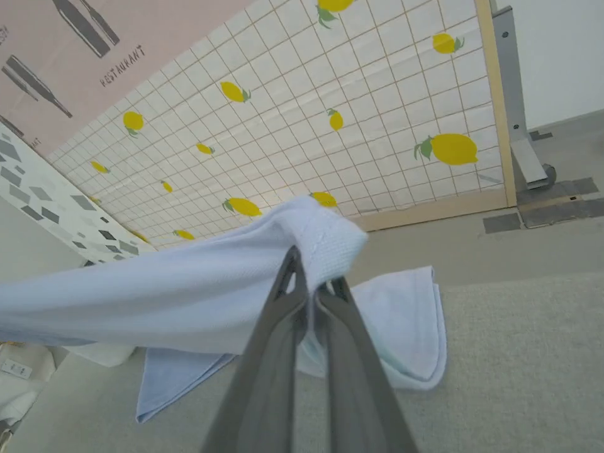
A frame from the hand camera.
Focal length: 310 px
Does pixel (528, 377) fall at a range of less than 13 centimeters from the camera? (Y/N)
N
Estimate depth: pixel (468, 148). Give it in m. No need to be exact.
0.64 meters
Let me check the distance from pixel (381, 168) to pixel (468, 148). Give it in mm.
182 millimeters
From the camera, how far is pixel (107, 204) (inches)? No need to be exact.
44 inches
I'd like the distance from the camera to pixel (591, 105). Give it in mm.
679 millimeters
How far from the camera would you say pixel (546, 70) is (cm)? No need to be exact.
65 centimeters
